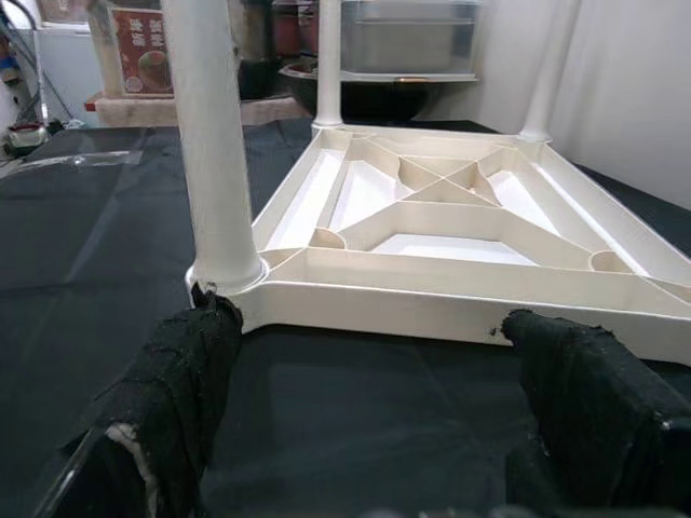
If you stretched a string from pixel [66, 230] straight to pixel [503, 268], how long would it be, in millimetres? A rough figure will do. Tell me briefly.

My estimate is 376 millimeters.

depth of pixel [66, 230]
Answer in millimetres. A rough figure will do. Tell me briefly.

About 398 millimeters.

From where this photo was taken, how far away is pixel [554, 326], in millimetres? A rough figure will do. Tell me briefly.

About 89 millimeters.

